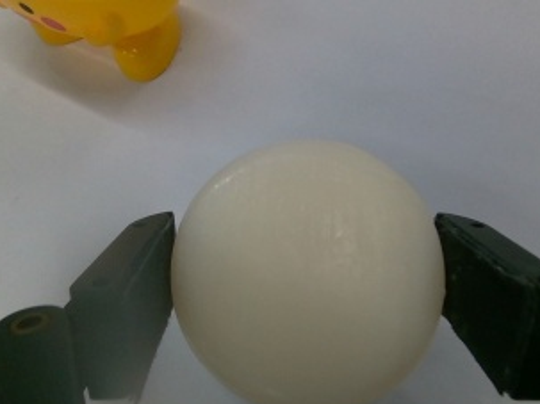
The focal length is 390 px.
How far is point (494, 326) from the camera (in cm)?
7.3
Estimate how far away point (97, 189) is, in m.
0.181
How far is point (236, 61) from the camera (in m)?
0.196
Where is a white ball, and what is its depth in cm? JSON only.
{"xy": [309, 262], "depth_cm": 7.4}
